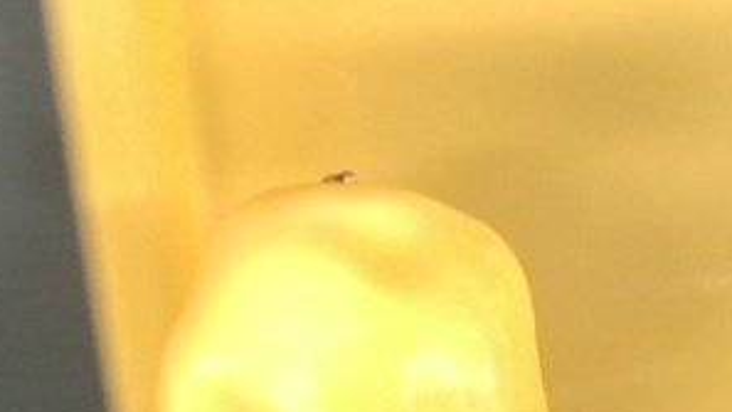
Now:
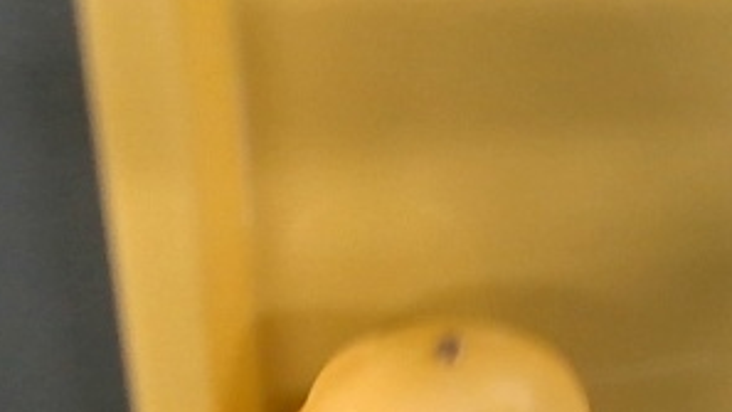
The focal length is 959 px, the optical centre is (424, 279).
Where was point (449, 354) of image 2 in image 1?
moved
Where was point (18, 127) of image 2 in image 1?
[3, 142]
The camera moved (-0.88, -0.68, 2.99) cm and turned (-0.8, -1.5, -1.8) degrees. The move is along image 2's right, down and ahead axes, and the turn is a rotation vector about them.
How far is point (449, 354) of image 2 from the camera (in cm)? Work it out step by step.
In image 1: it moved, so can't triangulate
Estimated depth ≈ 20.2 cm
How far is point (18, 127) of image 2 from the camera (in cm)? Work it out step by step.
In image 1: (3, 142)
Lens distortion: small
With the camera's turn undone = (3, 142) rotated by (0.8, 1.5, 1.8) degrees = (36, 117)
Disparity in x = 36 − 18 = 18 px
Pixels from centre = 36 − 424 = -388 px
Depth = (focal length × move right − pixels from centre × move ahead) / disparity = (959 × (-0.88) − (-388) × 2.99) / 18 = (-843.92 − (-1160.12)) / 18 = 316.2 / 18 = 17.6 cm
